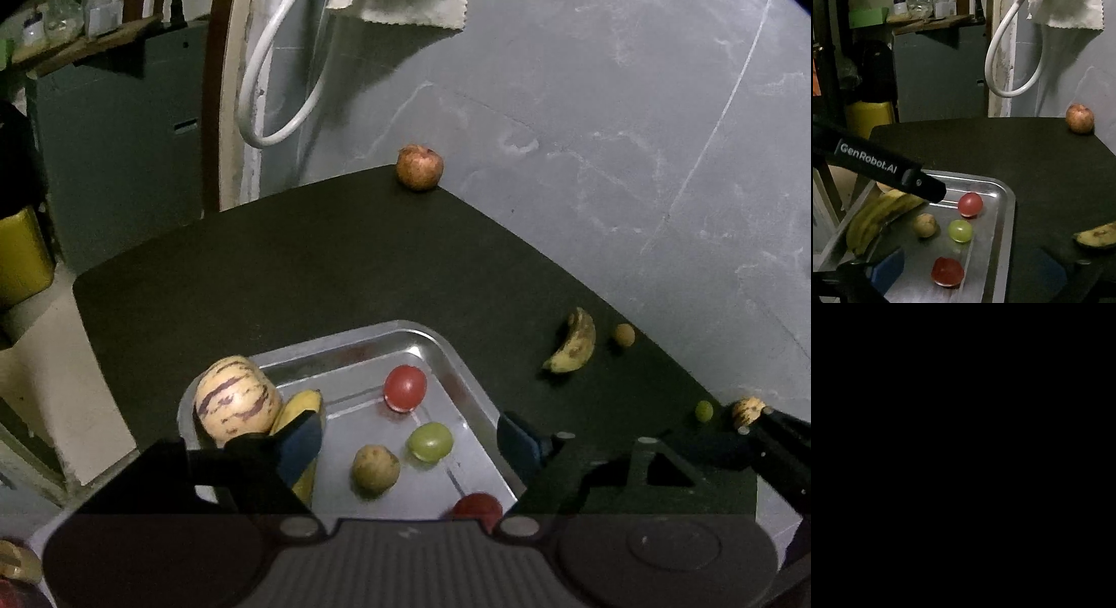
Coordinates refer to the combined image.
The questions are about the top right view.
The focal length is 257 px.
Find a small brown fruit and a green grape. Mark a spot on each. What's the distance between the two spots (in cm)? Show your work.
Small brown fruit: at (925, 225), depth: about 28.5 cm
Green grape: at (960, 231), depth: about 28.5 cm
Gap across the image: about 4.1 cm
Depth gap = 28.5 - 28.5 = 0.0 cm
Total distance = sqrt(gap across the image^2 + depth gap^2) = sqrt(4.1^2 + 0.0^2) = 4.1 cm
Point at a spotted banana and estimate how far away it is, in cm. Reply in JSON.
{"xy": [1109, 235], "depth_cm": 26.6}
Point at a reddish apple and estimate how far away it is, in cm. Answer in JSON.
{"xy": [1080, 118], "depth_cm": 48.3}
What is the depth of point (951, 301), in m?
0.239
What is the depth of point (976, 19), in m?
1.052
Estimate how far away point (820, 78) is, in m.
1.230
